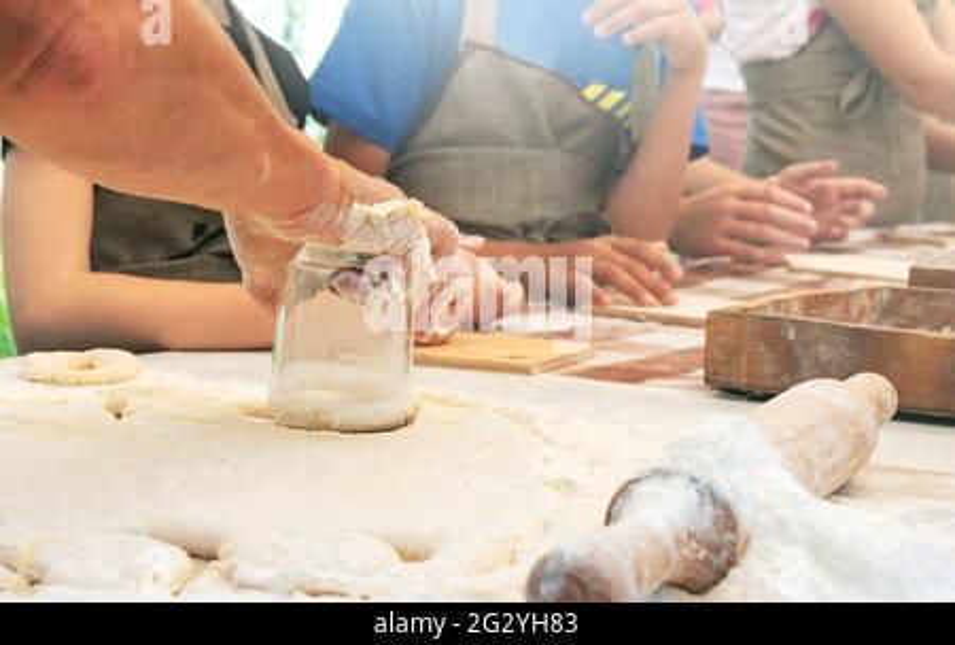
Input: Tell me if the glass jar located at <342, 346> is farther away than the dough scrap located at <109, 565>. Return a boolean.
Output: true
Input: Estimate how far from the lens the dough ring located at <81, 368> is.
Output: Maybe 161.4 centimetres.
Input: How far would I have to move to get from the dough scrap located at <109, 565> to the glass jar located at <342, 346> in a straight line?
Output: Roughly 36.0 centimetres in a straight line.
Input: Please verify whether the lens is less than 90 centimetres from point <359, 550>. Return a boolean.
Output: false
